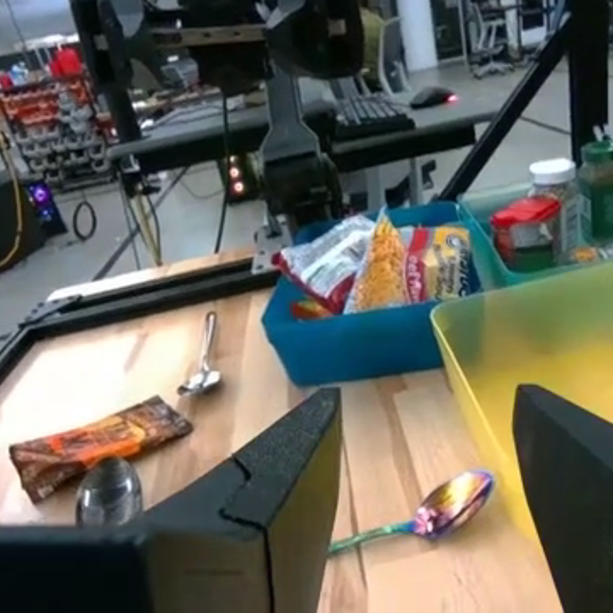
Input: You're trying to reach the packet @ (55,458). Move left or right?
Output: left
Input: in my own camera frame should I move up or down so I'm pointing straight at the packet @ (55,458)
Output: down
Input: How far does the hand need to go straight ahead to be even with the packet @ (55,458) in centimeters? Roughly is fine.
Output: 24
